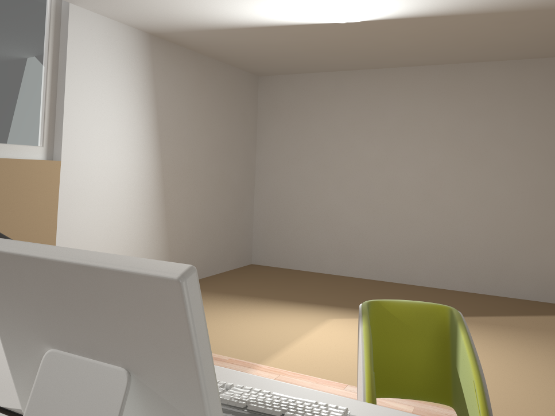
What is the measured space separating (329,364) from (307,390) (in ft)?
7.31

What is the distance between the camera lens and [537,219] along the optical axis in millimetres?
5543

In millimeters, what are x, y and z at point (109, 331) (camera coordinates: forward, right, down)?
(820, -265, 192)

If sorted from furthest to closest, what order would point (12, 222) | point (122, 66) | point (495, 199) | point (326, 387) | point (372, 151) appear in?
point (372, 151), point (495, 199), point (122, 66), point (12, 222), point (326, 387)

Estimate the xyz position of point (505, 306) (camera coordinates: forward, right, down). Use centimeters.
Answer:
(533, 232, 99)

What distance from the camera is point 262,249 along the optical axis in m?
7.08

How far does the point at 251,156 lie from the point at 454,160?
8.69 feet

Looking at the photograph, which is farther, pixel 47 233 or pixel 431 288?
pixel 431 288

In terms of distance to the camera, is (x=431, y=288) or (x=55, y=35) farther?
(x=431, y=288)

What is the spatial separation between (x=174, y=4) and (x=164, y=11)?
23 centimetres

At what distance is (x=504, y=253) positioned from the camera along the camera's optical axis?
18.7 feet

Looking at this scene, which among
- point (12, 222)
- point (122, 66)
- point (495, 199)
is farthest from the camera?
point (495, 199)

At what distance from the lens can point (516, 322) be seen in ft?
15.6

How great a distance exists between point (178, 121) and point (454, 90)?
10.5 ft

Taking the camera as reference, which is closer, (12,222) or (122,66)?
(12,222)

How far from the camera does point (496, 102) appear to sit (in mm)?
5639

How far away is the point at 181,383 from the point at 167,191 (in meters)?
4.73

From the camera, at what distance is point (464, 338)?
5.56ft

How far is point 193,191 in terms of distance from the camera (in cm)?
580

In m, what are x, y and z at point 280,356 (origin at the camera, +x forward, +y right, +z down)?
(3.64, 0.02, 1.02)

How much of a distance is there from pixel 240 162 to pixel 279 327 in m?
2.89

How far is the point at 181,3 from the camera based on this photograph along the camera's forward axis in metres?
3.97

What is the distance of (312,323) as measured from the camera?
4459 millimetres
